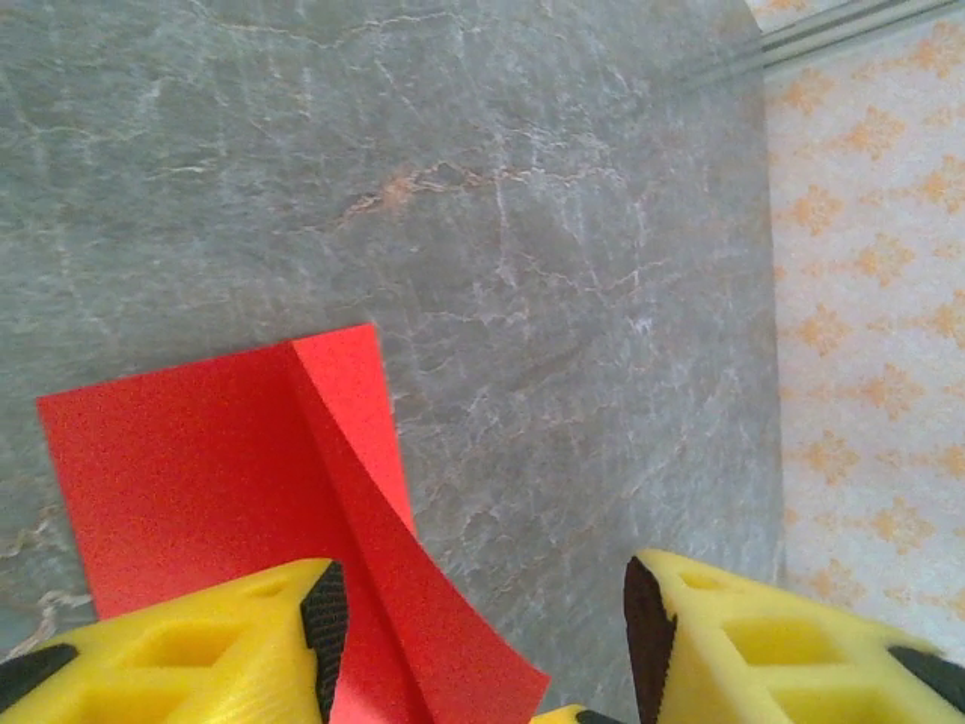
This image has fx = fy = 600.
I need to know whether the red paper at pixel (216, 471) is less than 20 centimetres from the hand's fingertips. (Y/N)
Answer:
Y
